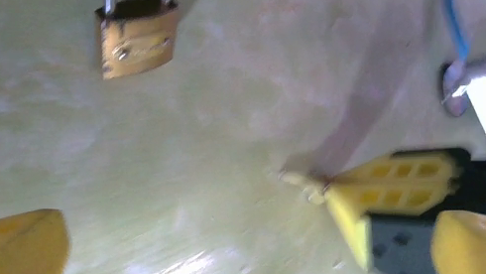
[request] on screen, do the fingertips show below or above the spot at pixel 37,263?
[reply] Above.
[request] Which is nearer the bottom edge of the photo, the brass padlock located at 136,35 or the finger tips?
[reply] The finger tips.
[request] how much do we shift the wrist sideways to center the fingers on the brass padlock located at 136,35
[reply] Left: 40 millimetres.
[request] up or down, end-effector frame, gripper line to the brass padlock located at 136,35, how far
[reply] Up: 21 millimetres.
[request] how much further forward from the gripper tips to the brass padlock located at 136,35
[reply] 58 millimetres.
